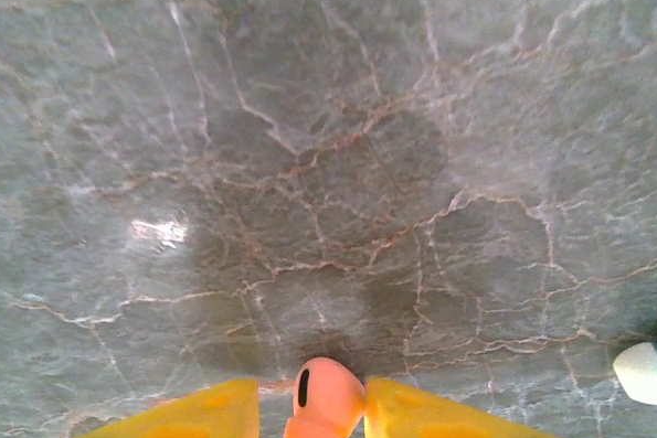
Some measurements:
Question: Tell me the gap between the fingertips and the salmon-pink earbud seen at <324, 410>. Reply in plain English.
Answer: Measured from the fingertips, the salmon-pink earbud seen at <324, 410> is 0.4 centimetres away.

